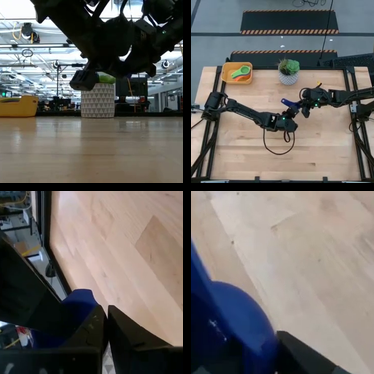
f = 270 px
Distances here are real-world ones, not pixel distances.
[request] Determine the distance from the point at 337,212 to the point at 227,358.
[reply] Roughly 25.7 cm.
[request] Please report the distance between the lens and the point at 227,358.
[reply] Roughly 7.6 cm.
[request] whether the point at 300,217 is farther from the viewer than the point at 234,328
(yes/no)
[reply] Yes.
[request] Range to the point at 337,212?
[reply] Roughly 30.4 cm.
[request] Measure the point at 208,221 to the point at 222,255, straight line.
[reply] Roughly 6.6 cm.
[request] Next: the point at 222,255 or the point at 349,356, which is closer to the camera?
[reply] The point at 349,356.
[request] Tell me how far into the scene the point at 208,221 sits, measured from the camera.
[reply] Roughly 33.5 cm.
